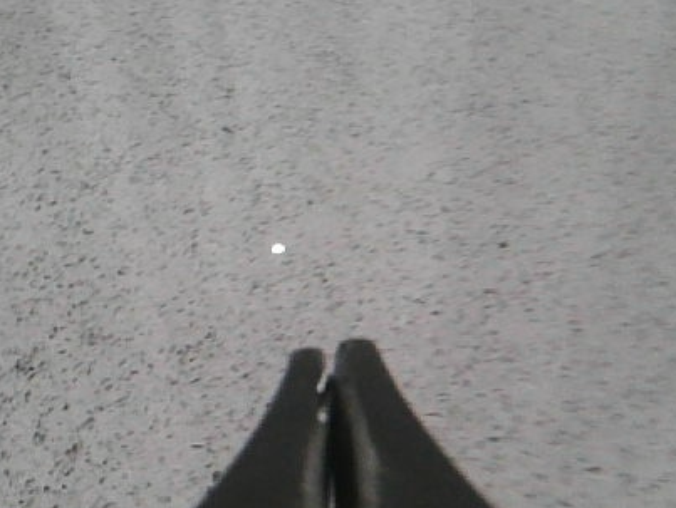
Order point (604,176) and point (339,292) by distance to the camera: which is closest?
A: point (339,292)
B: point (604,176)

A: point (339,292)

Please give distance of point (478,2) from point (339,292).
A: 89.7 cm
B: 22.1 cm
C: 44.6 cm

B: 22.1 cm

What's the z-distance of point (478,2) from the camera?
A: 92.0 cm
B: 43.4 cm

B: 43.4 cm

Of the two, point (182,259) and point (72,56), which is closest to the camera?
A: point (72,56)
B: point (182,259)

B: point (182,259)

how far apart point (425,257) and point (182,259)
A: 4.1 cm
B: 8.7 cm
C: 0.9 cm
D: 1.9 cm

B: 8.7 cm

How much is the distance from point (604,176) to point (41,492)?
A: 10.7 cm
B: 23.5 cm

B: 23.5 cm

Please report the distance between the lens and point (425,257).
A: 16.1 cm
B: 30.0 cm

B: 30.0 cm

What depth does the camera see point (41,492) at?
A: 40.5 cm
B: 23.3 cm

B: 23.3 cm

